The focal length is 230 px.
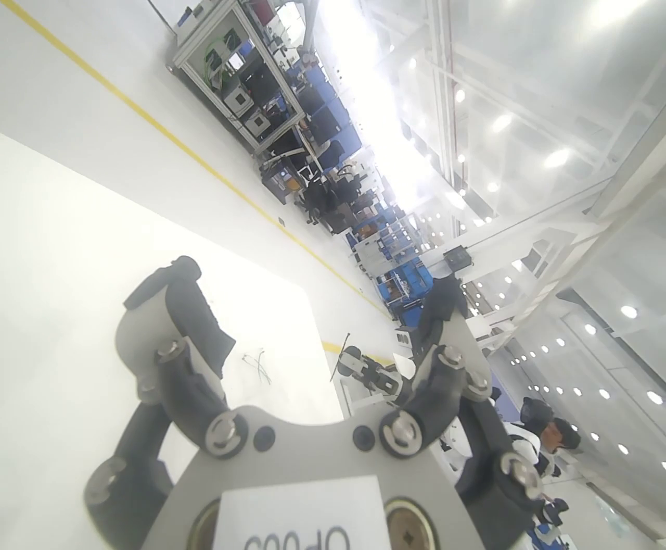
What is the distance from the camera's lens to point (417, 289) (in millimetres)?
6435

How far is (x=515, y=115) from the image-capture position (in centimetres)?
406.4

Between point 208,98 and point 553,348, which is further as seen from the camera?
point 553,348

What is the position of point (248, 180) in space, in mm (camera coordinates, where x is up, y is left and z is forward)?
(1092, 841, 2734)

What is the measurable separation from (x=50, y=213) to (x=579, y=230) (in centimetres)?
661.1

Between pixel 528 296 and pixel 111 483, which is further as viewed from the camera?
pixel 528 296

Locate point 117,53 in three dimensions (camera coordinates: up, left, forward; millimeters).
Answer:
(1665, 1539, 1764)

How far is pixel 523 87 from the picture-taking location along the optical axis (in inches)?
148.40

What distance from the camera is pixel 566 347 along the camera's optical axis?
5.284 meters

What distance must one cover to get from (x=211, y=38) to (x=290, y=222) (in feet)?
6.557

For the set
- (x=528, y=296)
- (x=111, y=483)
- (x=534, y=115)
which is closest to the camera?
(x=111, y=483)

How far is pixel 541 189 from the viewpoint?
4619 millimetres

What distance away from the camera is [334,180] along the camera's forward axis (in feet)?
14.512

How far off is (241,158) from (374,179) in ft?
10.009

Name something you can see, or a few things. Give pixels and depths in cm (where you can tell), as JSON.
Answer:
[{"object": "zip tie", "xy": [342, 353]}, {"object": "table", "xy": [78, 235], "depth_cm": 35.3}]

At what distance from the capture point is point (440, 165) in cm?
586.7

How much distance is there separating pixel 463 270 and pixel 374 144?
405.1cm

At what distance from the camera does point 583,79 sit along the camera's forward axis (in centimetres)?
311.7
